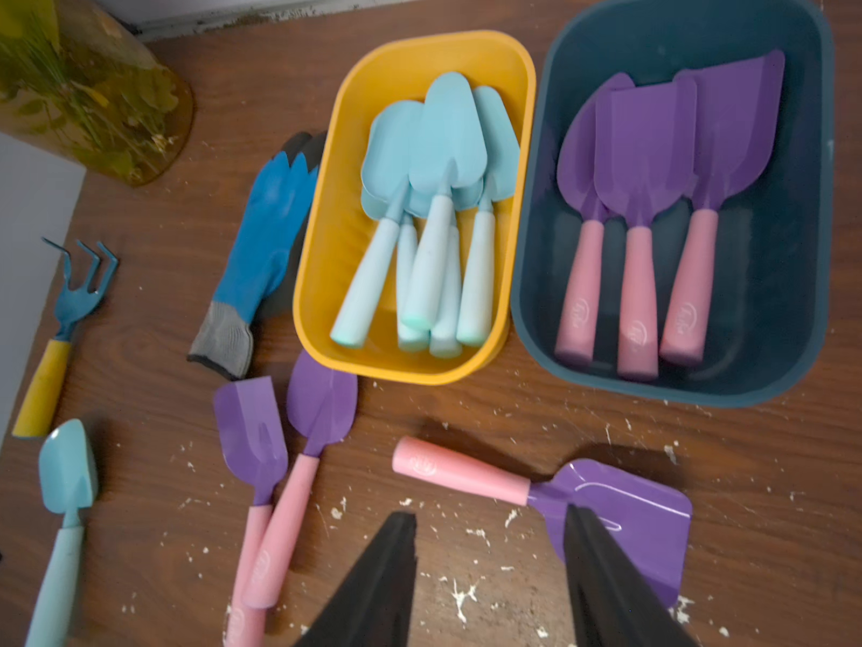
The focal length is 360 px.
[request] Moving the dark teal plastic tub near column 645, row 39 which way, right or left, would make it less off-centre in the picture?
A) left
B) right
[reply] A
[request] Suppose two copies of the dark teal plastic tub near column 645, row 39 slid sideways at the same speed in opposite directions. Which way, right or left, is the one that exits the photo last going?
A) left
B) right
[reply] A
